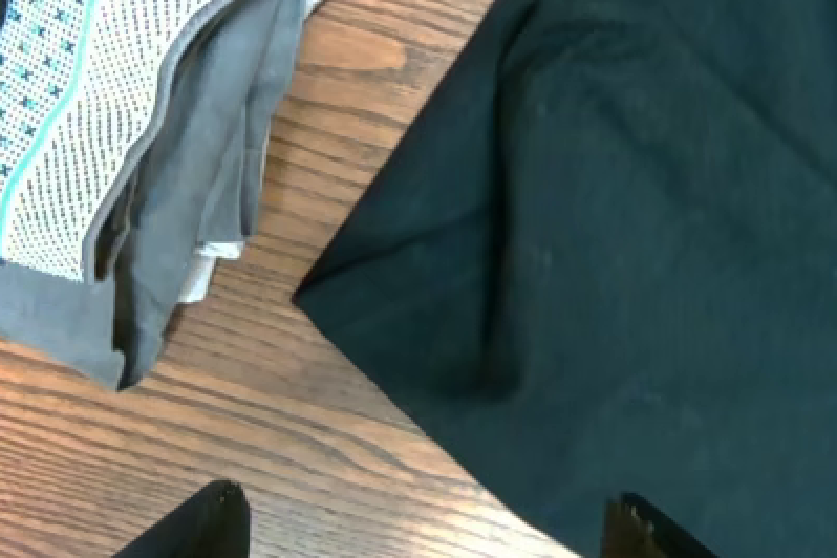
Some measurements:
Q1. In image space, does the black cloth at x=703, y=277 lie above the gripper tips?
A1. yes

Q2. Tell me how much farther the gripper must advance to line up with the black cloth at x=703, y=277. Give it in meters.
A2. 0.132 meters

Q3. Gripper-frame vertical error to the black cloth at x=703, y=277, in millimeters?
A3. down by 27 millimeters

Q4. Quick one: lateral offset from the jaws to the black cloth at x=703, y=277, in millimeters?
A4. right by 92 millimeters

